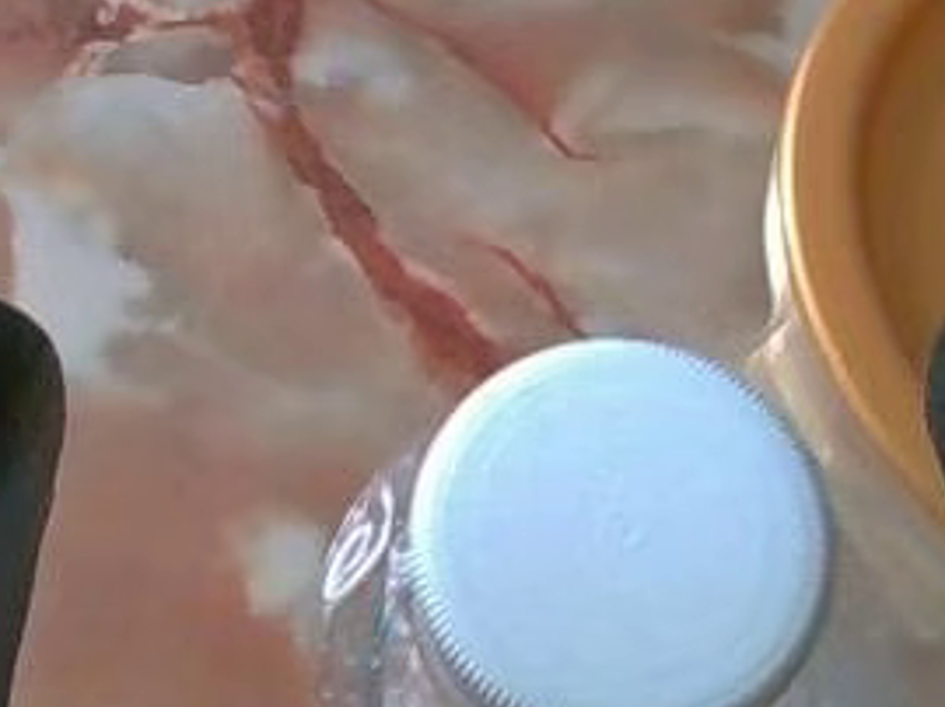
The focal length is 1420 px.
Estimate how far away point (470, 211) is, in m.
0.254
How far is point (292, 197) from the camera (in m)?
0.258
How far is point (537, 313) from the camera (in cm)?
24.4
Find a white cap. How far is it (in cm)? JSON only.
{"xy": [621, 512], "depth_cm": 9.1}
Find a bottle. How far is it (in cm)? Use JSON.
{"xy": [603, 694], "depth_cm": 8.5}
